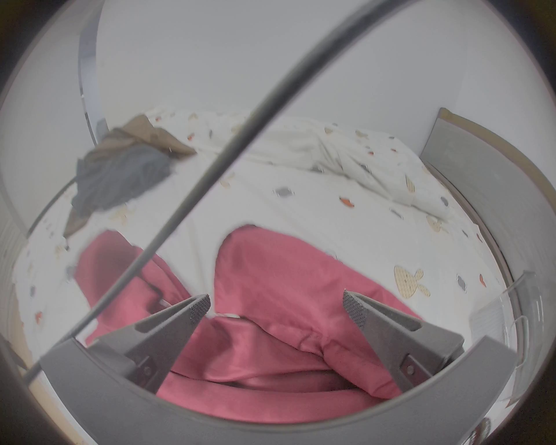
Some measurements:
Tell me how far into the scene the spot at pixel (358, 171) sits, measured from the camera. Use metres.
About 0.369 m.
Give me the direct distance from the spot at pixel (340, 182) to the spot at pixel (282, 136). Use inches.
Best guess: 9.0 in.
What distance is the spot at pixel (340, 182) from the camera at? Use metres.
The spot at pixel (340, 182) sits about 0.383 m away.
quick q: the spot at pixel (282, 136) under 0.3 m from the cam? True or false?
false
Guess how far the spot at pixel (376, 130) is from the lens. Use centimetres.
That's 72.2 cm.
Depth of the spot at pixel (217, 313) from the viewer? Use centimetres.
I'd estimate 15.8 cm.
